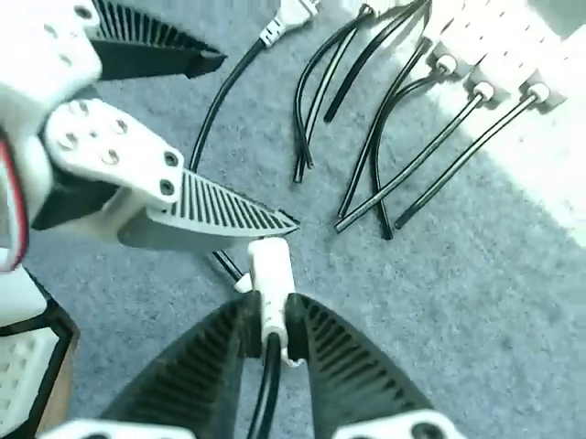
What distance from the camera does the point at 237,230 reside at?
0.154 metres

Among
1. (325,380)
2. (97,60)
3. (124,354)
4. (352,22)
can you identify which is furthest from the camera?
(352,22)

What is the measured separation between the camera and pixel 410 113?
0.259 metres

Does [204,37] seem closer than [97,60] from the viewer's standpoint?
No

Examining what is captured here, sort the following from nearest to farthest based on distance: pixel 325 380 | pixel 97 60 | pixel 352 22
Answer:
pixel 325 380, pixel 97 60, pixel 352 22

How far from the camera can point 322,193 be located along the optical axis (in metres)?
0.251

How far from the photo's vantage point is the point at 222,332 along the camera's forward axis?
0.102 metres

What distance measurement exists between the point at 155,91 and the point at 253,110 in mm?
59

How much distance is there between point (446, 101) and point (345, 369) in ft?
0.709

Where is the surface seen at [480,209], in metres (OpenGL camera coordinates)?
(0.110, 0.006, -0.257)

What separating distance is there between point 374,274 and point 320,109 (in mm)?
107

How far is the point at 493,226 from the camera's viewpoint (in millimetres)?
257

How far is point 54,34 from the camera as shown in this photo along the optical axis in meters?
0.113

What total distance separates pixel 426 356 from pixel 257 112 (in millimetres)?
178

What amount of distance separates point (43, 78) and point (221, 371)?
0.281ft

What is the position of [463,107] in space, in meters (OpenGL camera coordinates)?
(0.101, 0.070, -0.260)

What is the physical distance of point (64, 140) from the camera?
107 mm

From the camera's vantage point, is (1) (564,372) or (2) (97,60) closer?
(2) (97,60)

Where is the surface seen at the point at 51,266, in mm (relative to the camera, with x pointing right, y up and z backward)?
(-145, -27, -239)

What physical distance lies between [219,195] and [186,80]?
5.10 inches

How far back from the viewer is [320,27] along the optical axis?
0.260 metres

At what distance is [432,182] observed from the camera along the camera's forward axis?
0.256 m
